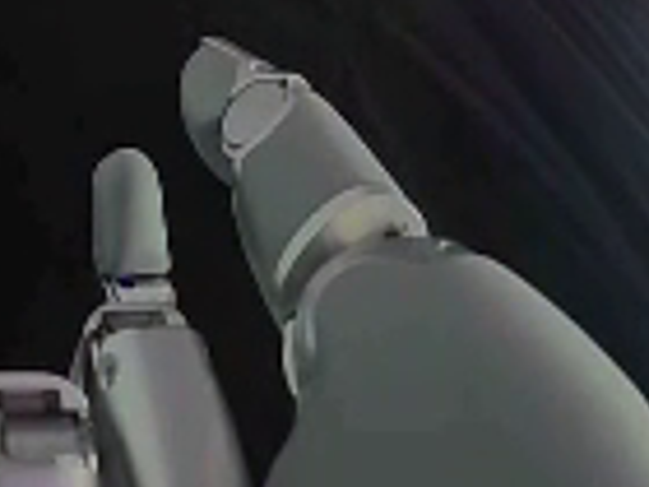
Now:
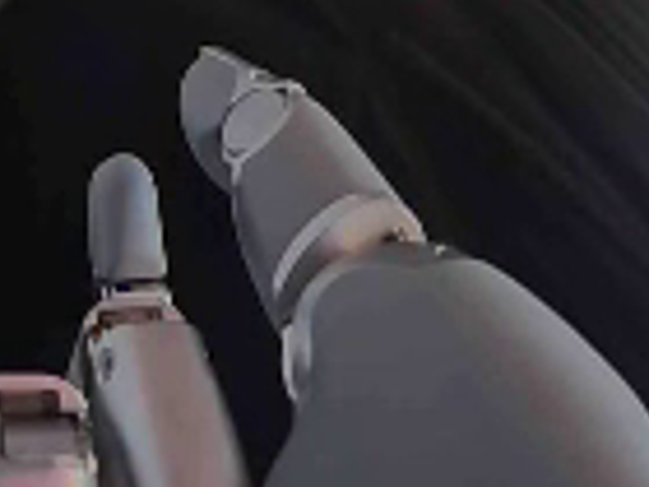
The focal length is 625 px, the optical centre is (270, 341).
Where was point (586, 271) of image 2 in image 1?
[558, 266]
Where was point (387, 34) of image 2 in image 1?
[373, 12]
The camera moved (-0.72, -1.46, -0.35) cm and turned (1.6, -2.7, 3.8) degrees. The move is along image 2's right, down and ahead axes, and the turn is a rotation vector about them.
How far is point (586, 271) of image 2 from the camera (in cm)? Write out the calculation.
In image 1: (558, 266)
Lens distortion: too large to triangulate
Depth ≈ 102.3 cm
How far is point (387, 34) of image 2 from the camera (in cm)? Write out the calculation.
In image 1: (373, 12)
Lens distortion: too large to triangulate
Depth ≈ 106.1 cm
